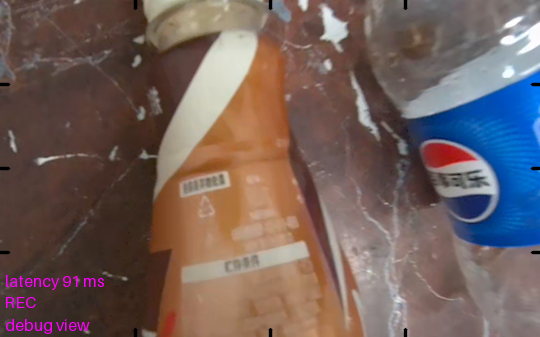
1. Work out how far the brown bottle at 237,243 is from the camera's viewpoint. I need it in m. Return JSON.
{"estimate_m": 0.08}
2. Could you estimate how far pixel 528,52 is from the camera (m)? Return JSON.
{"estimate_m": 0.11}
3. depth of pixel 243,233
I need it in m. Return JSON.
{"estimate_m": 0.09}
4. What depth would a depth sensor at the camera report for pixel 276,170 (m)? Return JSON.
{"estimate_m": 0.09}
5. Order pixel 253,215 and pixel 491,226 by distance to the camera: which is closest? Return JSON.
{"estimate": "pixel 253,215"}
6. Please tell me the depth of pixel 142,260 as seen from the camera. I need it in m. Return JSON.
{"estimate_m": 0.12}
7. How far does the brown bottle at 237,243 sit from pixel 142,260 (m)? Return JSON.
{"estimate_m": 0.05}
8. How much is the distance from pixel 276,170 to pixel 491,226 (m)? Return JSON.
{"estimate_m": 0.07}
